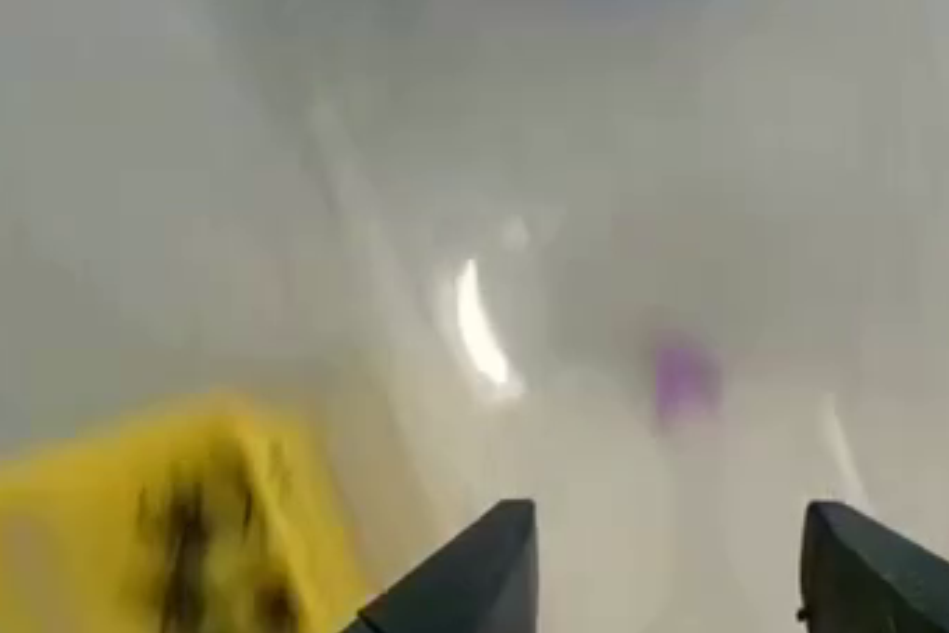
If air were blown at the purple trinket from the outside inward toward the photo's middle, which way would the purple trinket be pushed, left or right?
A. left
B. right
A
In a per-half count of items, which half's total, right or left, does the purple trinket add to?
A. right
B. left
A
